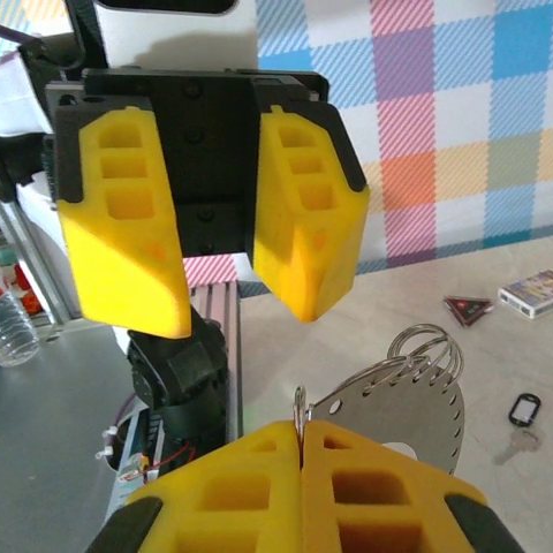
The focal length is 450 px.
Q1. Robot, how far forward along the gripper's axis is the silver key from your fingertips?
A1. approx. 0.25 m

Q2. lateral offset of the silver key from the end effector's fingertips.
A2. right 0.22 m

